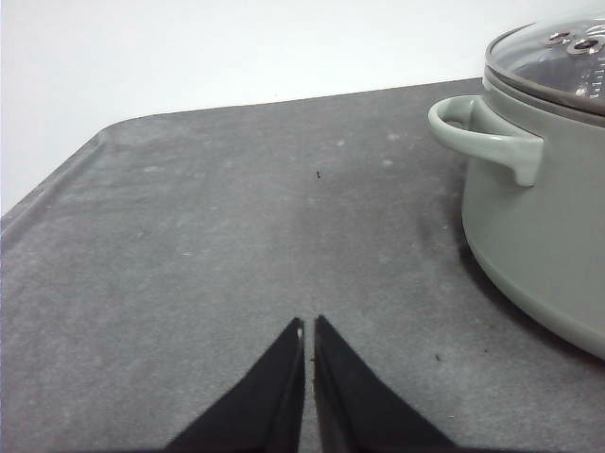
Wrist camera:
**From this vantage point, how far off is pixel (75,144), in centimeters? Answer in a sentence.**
Pixel (75,144) lies at roughly 75.1 centimeters from the camera.

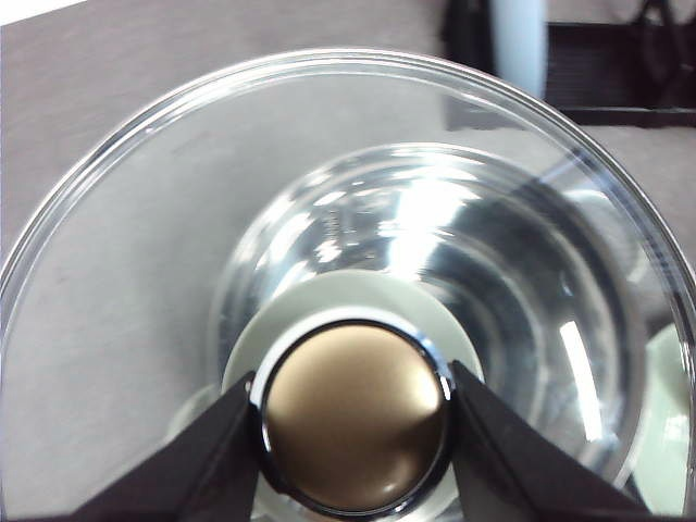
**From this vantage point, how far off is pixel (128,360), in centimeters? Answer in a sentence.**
Pixel (128,360) lies at roughly 39.8 centimeters from the camera.

